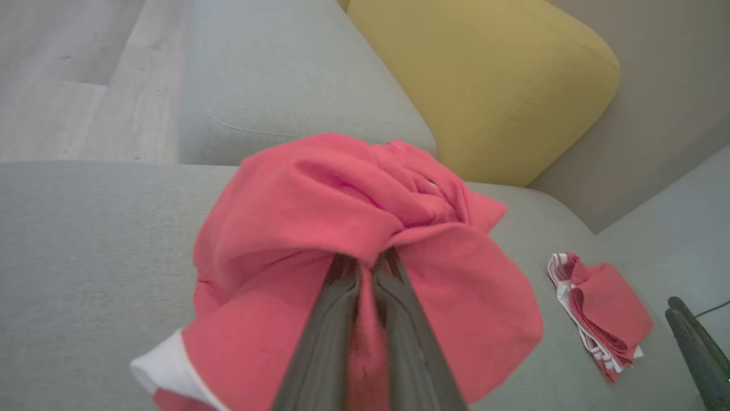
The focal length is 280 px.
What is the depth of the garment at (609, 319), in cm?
38.3
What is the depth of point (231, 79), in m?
0.52
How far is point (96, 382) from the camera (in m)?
0.18
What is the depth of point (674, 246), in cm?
74.9
